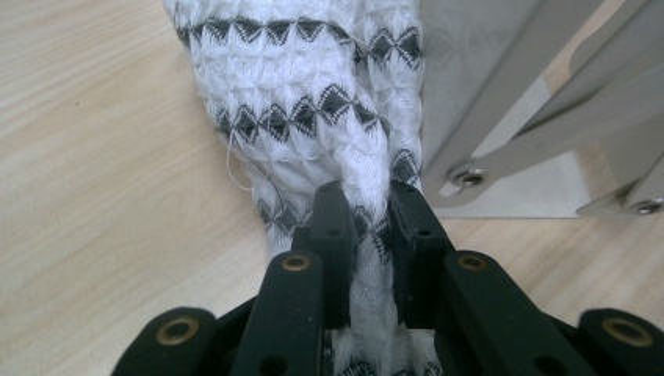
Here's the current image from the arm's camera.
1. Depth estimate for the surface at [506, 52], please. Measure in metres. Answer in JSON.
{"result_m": 0.061}
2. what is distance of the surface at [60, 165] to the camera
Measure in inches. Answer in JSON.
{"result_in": 5.3}
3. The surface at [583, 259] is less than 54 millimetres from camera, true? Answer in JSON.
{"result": false}
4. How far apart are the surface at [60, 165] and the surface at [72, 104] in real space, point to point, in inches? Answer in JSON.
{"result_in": 1.2}
